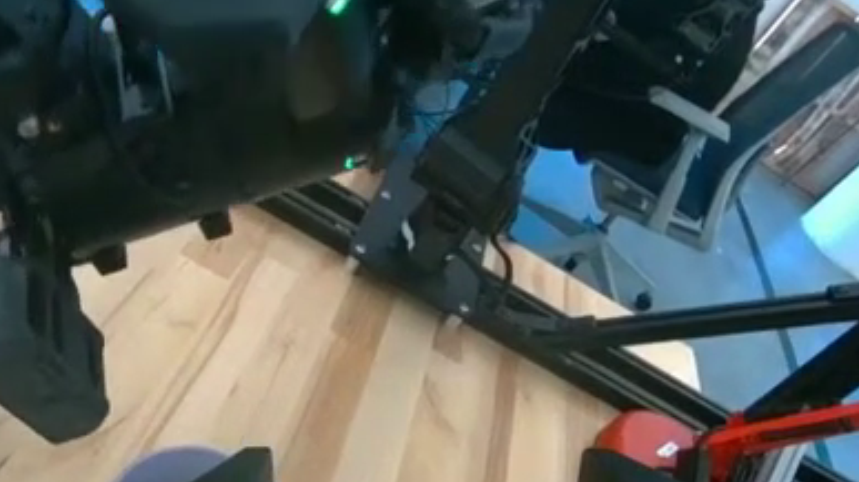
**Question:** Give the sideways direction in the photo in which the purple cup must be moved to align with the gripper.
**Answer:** Right

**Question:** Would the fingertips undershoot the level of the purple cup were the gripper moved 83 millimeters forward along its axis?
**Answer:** Yes

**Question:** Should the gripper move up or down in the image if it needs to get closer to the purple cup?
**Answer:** Down

